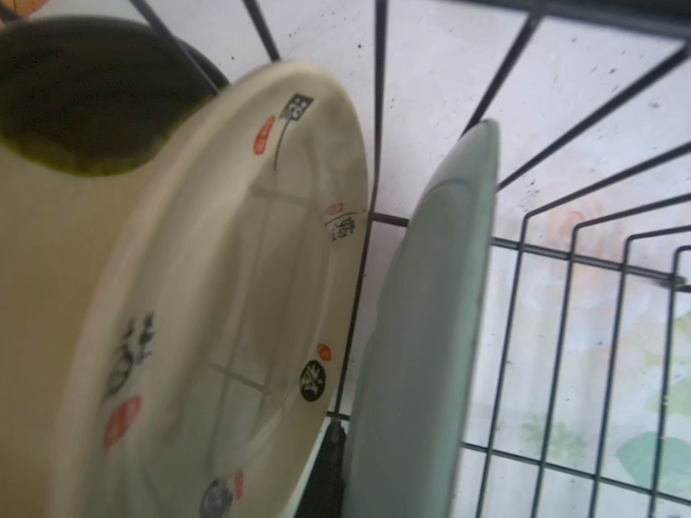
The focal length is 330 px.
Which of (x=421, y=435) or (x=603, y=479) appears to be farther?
(x=603, y=479)

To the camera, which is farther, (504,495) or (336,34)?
(336,34)

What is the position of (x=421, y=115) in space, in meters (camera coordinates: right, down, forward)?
(0.046, -0.082, 0.197)

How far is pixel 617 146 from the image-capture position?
0.612 feet

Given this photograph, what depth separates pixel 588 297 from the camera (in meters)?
0.184

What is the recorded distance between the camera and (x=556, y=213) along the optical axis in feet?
0.615

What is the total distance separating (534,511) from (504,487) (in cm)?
2.0

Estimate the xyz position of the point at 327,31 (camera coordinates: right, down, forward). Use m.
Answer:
(-0.011, -0.132, 0.204)

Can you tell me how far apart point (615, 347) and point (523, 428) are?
0.068 m

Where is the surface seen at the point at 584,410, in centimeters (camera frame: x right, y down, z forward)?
(13.5, 8.0, 18.1)

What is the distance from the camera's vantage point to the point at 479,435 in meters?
0.185

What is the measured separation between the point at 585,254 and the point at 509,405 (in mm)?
93

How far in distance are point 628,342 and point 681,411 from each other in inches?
1.77

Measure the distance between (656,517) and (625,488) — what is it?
0.021 metres

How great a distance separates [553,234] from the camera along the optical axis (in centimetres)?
18.7

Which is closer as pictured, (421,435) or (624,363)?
(421,435)

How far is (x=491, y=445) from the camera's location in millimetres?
183

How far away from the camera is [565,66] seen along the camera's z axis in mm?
191

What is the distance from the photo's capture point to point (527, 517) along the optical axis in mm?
181

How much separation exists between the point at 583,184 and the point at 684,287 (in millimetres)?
79

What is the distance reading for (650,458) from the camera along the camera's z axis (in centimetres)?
17.8
